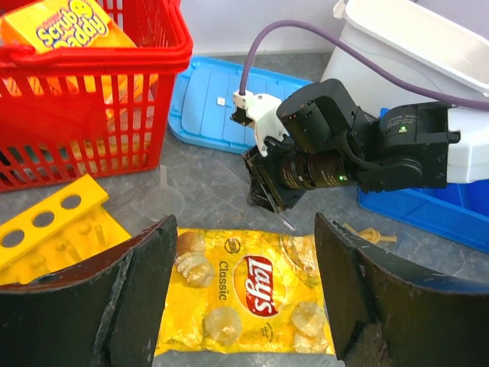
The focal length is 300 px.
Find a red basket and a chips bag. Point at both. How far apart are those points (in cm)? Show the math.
Red basket: at (58, 137), depth ≈ 34.4 cm
Chips bag: at (245, 290), depth ≈ 40.1 cm
Gap in the image plane ≈ 29.3 cm
Depth gap = 40.1 - 34.4 = 5.7 cm
Total distance = sqrt(gap in the image plane^2 + depth gap^2) = sqrt(29.3^2 + 5.7^2) = 29.8 cm
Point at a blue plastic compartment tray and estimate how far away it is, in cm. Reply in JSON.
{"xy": [202, 107], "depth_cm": 58.0}
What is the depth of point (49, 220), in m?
0.340
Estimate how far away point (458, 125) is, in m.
0.259
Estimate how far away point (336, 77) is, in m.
0.680
